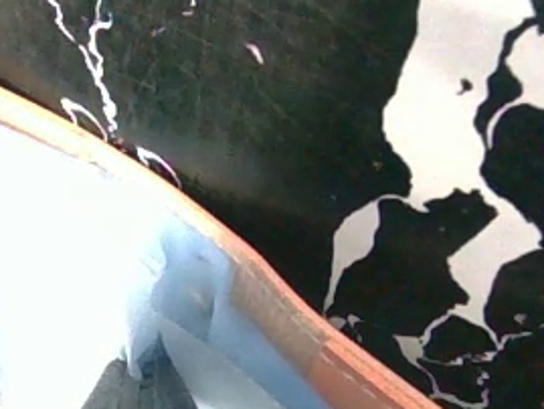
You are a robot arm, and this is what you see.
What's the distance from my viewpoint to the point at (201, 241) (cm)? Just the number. 12.1
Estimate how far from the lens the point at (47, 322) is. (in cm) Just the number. 14.4
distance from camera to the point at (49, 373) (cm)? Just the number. 15.2
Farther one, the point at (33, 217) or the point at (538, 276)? point at (33, 217)
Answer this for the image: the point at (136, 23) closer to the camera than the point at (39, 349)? Yep
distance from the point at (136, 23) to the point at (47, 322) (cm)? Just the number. 6.1
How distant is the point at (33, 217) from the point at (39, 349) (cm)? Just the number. 3.0
